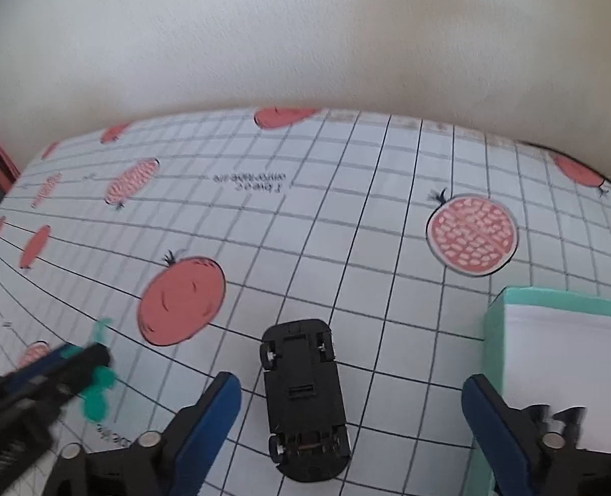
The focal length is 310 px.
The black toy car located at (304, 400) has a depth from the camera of 12.0 cm.
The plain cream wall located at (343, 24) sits 26.0 cm from the camera.
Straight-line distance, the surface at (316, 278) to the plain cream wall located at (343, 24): 26.6 cm.
